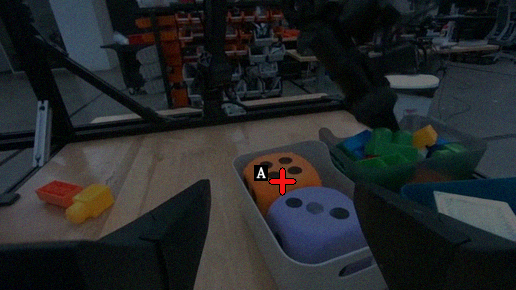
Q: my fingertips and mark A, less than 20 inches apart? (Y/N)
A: Y
